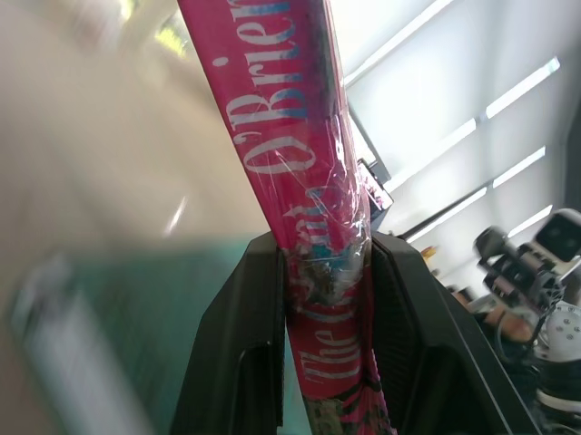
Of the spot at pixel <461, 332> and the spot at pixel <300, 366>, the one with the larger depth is the spot at pixel <300, 366>.
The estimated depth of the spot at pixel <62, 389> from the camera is 14.5 cm.
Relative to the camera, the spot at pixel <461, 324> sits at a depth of 6.2 cm.
